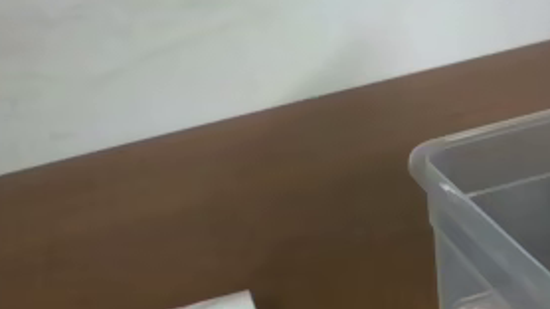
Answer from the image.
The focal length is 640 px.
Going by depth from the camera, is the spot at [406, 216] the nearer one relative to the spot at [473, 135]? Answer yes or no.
No

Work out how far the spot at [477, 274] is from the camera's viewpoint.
Approx. 27.1 cm

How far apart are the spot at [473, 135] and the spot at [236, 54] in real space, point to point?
Approx. 34.4 cm

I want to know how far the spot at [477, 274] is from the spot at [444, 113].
Approx. 32.9 cm

